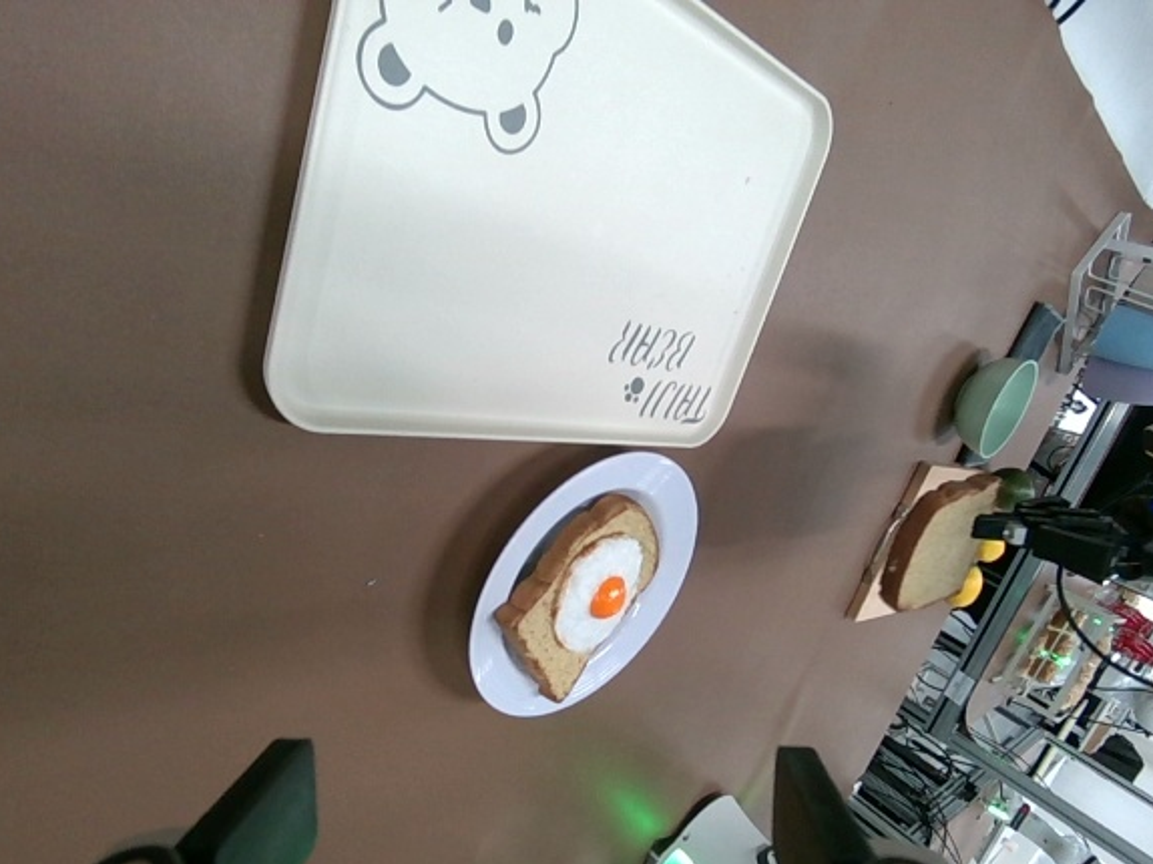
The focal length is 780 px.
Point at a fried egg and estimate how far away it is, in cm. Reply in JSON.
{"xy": [599, 587], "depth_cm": 54.1}
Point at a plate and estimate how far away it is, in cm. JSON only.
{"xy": [653, 481], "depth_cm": 57.1}
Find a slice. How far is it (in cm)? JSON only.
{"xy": [529, 613], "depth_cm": 51.0}
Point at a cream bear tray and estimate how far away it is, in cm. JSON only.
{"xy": [555, 191], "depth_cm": 43.1}
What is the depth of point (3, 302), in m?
0.287
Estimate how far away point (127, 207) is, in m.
0.300
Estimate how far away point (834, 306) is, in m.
0.689
